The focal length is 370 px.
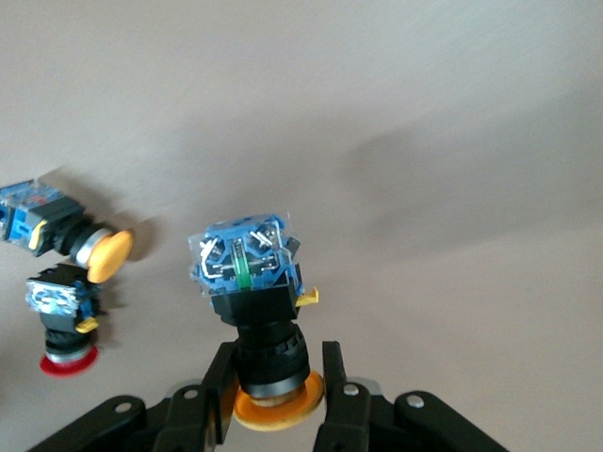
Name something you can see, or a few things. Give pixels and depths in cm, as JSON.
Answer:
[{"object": "yellow-capped black button", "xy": [255, 310], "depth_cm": 12.7}]

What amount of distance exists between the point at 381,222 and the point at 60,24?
22.6 centimetres

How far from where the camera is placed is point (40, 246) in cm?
22.6

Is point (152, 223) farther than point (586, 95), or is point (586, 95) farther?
point (152, 223)

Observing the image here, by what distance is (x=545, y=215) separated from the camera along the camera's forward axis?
0.725 ft

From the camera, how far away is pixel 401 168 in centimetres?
22.1

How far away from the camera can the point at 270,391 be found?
131 mm

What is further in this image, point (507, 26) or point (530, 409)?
point (530, 409)

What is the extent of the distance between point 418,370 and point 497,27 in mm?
228

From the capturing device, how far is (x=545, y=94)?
0.198m

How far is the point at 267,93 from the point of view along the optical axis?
0.214 metres

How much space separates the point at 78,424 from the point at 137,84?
19.0 centimetres

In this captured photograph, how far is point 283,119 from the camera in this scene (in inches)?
8.59

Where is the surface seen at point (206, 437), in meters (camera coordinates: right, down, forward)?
(-0.025, 0.055, 0.094)

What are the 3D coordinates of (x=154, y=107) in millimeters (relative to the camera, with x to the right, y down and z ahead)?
(-92, -74, 224)

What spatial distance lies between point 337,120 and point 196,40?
0.305ft

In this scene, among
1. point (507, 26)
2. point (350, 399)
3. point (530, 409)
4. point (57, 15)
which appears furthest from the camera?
point (530, 409)

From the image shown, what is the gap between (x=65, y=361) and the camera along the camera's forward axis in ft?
0.864
